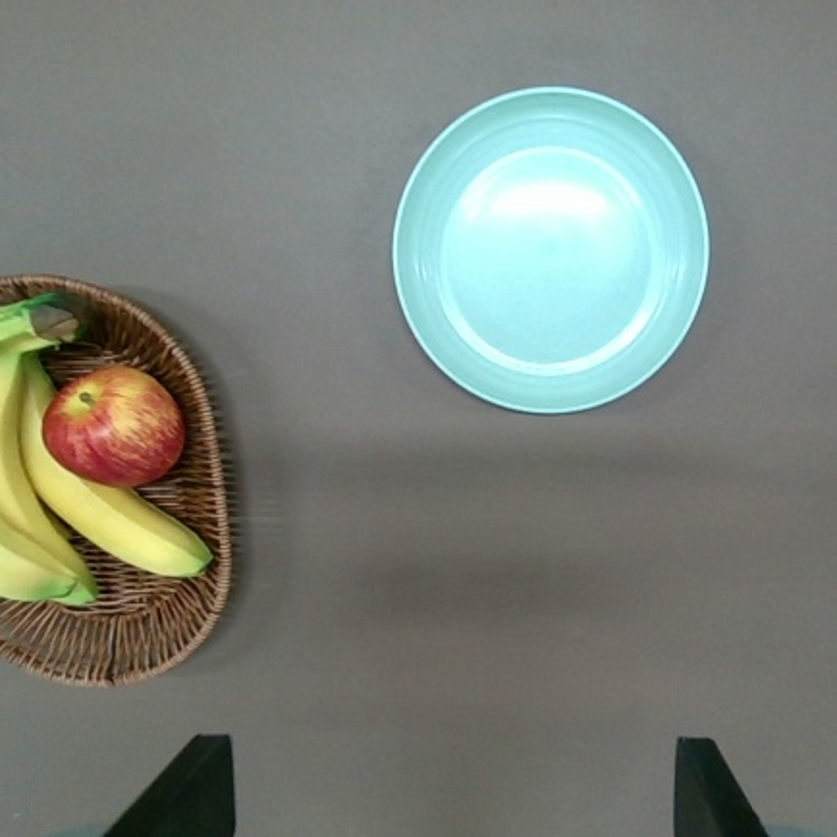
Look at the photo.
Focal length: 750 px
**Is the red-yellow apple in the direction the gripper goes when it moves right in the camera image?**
no

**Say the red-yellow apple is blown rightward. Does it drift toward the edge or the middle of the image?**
the middle

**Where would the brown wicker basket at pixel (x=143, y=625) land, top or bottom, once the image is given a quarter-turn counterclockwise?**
bottom

